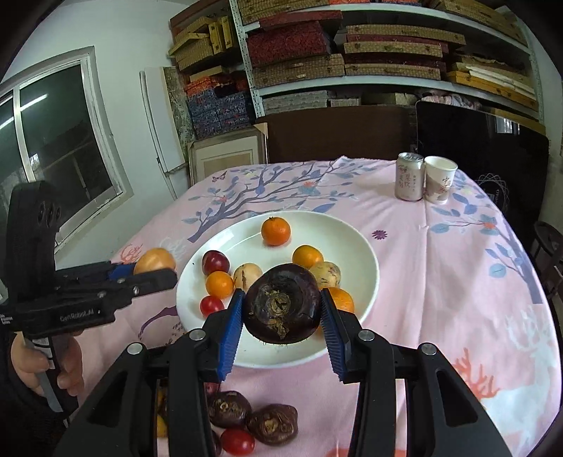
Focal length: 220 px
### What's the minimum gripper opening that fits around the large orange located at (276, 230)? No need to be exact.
around 4 centimeters

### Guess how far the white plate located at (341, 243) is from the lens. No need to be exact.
around 30 centimeters

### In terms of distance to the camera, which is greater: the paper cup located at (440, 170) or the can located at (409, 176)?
the can

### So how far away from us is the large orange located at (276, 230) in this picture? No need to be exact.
around 32 centimeters

